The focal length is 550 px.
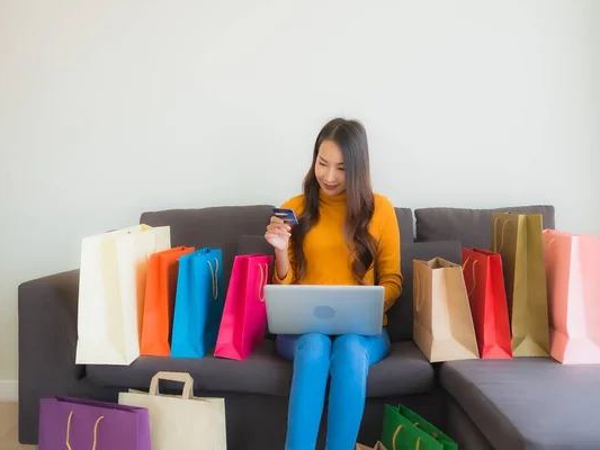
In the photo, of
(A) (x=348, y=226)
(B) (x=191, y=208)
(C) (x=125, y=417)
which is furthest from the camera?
(B) (x=191, y=208)

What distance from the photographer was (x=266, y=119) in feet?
7.96

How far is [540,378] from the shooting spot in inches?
56.9

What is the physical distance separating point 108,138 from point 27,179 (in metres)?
0.42

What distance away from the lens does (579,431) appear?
112 cm

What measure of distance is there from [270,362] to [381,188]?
1061 millimetres

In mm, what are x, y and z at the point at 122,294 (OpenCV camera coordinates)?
(-543, 212, 1689)

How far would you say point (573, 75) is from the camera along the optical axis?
2.35 m

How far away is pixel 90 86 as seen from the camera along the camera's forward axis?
247 cm

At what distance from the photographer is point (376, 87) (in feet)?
7.85

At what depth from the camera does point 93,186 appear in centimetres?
250

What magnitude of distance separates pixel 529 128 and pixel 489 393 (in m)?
1.43

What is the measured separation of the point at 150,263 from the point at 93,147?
987 mm

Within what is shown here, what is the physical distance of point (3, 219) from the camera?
252cm

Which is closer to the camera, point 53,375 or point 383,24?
point 53,375

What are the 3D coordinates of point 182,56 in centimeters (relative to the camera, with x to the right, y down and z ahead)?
(-52, -75, 244)

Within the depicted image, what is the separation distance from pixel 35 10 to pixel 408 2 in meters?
1.65

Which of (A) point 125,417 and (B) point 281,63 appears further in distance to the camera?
(B) point 281,63

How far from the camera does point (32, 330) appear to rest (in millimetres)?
1733

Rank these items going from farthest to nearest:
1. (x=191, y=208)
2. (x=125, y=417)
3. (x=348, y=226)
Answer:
(x=191, y=208)
(x=348, y=226)
(x=125, y=417)

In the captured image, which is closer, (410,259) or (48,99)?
(410,259)

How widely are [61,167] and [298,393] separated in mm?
1647

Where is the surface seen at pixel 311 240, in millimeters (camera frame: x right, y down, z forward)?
(38, 52, 1878)
